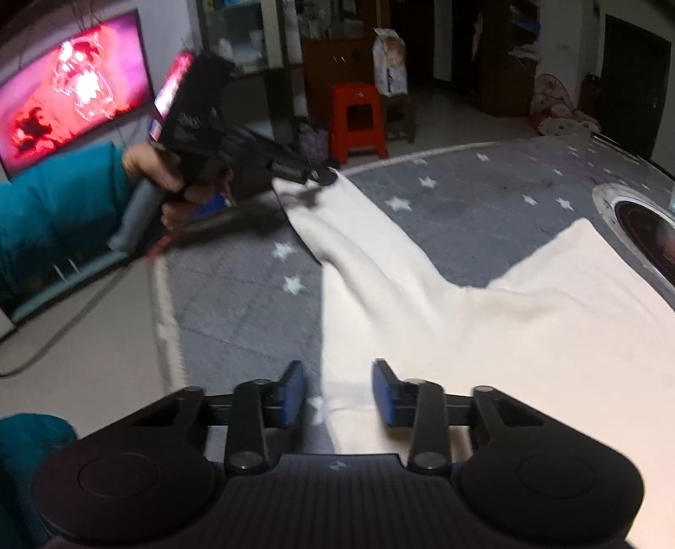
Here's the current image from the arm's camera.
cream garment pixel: <527, 321>
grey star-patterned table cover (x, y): <485, 190>
